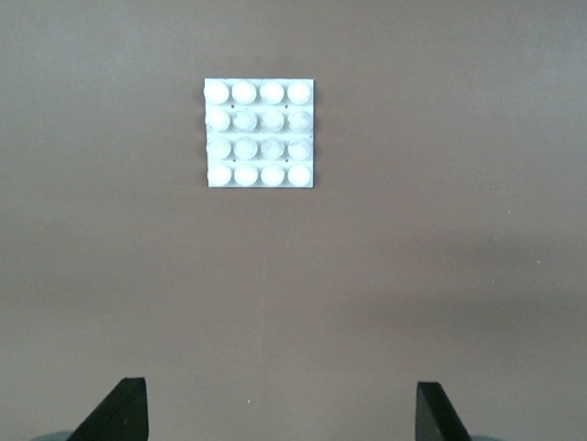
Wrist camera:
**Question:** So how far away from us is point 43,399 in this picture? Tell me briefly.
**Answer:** Somewhere near 64.4 cm.

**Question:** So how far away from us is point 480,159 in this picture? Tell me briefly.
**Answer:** Somewhere near 55.5 cm.

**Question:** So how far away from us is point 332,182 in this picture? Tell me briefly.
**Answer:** Somewhere near 56.9 cm.

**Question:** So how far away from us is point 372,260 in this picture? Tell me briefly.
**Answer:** Somewhere near 58.6 cm.

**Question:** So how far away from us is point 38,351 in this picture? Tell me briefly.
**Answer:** Somewhere near 62.9 cm.

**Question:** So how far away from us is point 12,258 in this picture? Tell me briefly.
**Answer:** Somewhere near 60.4 cm.

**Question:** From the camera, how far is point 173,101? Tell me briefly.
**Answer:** It's about 55.8 cm away.

